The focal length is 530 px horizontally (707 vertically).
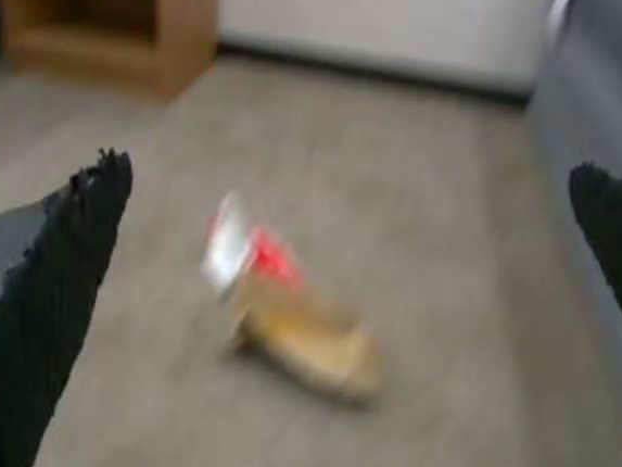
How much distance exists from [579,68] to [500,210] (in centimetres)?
22.7

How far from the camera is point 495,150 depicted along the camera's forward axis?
1.132 m

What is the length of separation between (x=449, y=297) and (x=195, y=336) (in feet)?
1.147

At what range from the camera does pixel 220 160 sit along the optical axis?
0.986 m

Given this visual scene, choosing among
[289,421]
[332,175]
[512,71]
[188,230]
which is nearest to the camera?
[289,421]

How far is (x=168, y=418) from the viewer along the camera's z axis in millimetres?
549

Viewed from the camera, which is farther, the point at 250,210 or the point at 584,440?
the point at 250,210

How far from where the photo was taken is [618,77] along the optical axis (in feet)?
2.150

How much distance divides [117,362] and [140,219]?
25.3 centimetres

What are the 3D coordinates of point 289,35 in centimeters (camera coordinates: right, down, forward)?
(-5.9, -39.5, 137.0)

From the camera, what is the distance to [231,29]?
1.397 metres

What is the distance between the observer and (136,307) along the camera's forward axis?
2.183 ft

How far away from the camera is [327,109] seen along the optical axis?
122.0cm

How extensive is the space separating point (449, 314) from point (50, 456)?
19.22 inches

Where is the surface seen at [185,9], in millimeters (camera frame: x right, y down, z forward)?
(-293, -390, 1189)

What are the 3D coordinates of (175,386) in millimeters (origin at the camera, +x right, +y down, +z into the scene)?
(-148, 123, 580)

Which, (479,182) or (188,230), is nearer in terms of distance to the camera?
(188,230)

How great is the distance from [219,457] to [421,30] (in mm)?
1017

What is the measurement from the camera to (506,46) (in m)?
1.272

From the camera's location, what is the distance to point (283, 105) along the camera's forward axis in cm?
122.0

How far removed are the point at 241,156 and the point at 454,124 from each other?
1.706 ft

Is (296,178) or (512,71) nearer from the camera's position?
(296,178)

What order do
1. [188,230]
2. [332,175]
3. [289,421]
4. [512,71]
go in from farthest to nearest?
[512,71]
[332,175]
[188,230]
[289,421]
